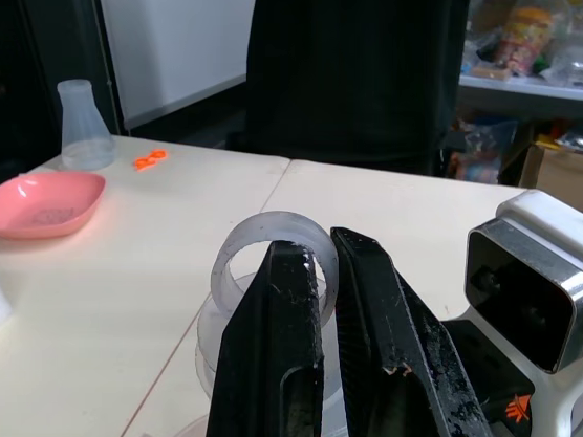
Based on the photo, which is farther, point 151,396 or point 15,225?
point 15,225

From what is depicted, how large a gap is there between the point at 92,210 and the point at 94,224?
19 millimetres

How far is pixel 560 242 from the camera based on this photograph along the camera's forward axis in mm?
125

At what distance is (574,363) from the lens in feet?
0.445

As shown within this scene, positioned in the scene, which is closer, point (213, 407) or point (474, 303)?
point (213, 407)

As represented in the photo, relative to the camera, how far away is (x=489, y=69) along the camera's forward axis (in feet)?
4.731

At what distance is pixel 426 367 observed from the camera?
62 millimetres

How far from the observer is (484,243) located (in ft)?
0.447

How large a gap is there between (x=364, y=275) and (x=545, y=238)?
8.3 cm

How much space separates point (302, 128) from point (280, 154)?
0.065 metres

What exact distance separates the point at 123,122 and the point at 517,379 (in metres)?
1.067

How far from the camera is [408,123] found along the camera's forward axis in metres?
0.777

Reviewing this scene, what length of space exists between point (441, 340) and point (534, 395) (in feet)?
0.349

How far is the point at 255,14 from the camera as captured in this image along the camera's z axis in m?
0.778

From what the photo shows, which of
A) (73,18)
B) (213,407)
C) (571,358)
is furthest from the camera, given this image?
(73,18)

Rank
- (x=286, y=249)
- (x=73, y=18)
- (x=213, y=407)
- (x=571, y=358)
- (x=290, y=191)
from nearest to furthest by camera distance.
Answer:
(x=213, y=407), (x=286, y=249), (x=571, y=358), (x=290, y=191), (x=73, y=18)

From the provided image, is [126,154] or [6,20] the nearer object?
[126,154]

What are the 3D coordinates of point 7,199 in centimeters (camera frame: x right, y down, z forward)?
(-37.1, -2.5, 52.6)

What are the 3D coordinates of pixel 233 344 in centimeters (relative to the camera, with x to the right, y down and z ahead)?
(-1.0, 2.1, 6.8)

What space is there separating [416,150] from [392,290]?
2.527 ft

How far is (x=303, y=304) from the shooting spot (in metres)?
0.069

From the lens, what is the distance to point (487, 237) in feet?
0.442

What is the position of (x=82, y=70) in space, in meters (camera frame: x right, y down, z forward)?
(-0.496, -0.351, 0.951)
